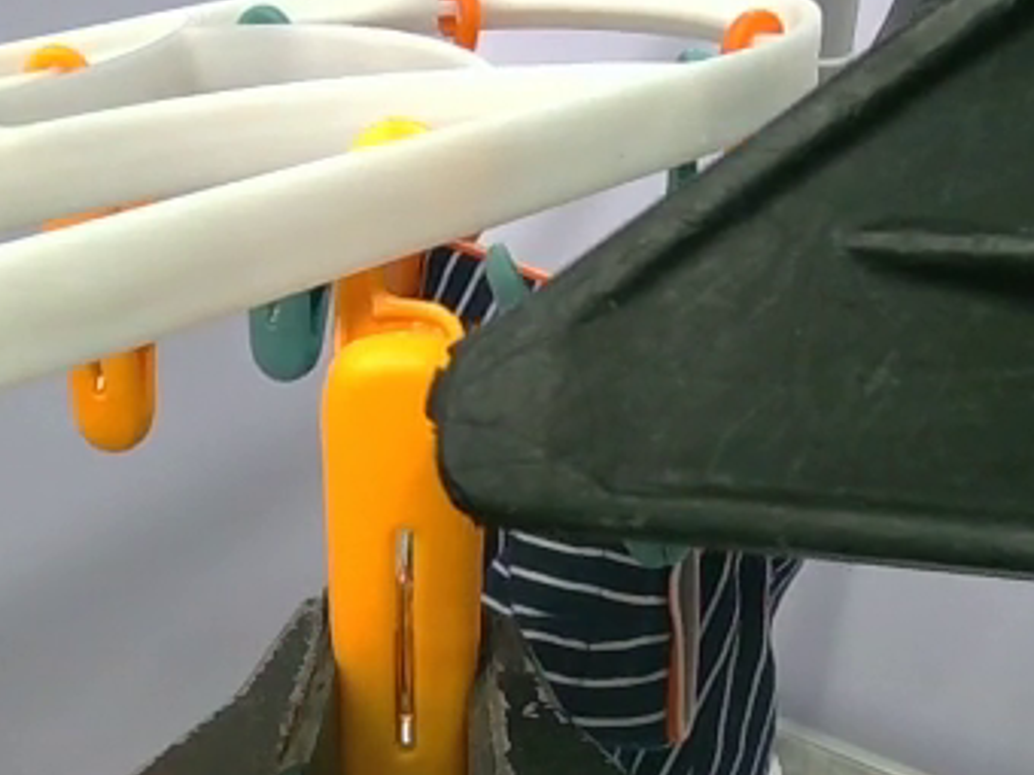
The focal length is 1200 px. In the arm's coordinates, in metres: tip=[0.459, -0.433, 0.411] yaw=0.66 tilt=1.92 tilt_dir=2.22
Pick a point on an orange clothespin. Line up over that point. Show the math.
Orange clothespin: pixel (402, 533)
Spot straight below the gripper: (422, 635)
Error right in the picture ≈ 0.000 m
Error up in the picture ≈ -0.023 m (as if seen from straight overhead; perspective puts the point's pixel above the landing spot)
Picture right, in the arm's axes = (cos(yaw), sin(yaw)) = (cos(0.66), sin(0.66)) = (0.790, 0.613)
Picture up, in the arm's axes = (-sin(yaw), cos(yaw)) = (-0.613, 0.790)
Move = error right · picture right + error up · picture up = 0.000 · (0.790, 0.613) + (-0.023) · (-0.613, 0.790) = (0.014, -0.018) m
New position = tip + move = (0.459, -0.433) + (0.014, -0.018) = (0.473, -0.451) m
Distance to move = √(0.014² + (-0.018)²) = 0.023 m
Lined up to begin with (within 0.02 m)? 0.023 ≥ 0.02, so no
